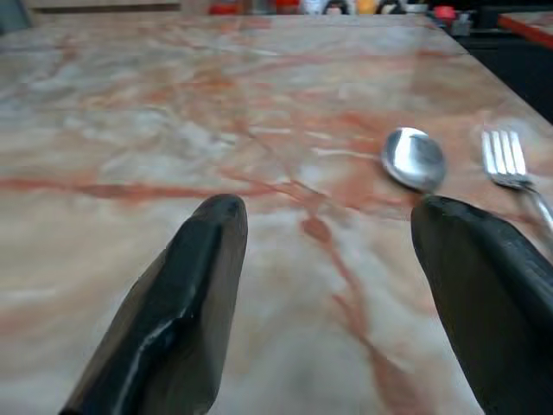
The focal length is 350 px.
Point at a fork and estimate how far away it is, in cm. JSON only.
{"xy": [502, 150], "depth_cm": 24.3}
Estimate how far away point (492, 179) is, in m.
0.216
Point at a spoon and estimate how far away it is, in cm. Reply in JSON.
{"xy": [411, 156], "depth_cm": 22.3}
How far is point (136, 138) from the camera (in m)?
0.273
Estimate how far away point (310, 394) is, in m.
0.113
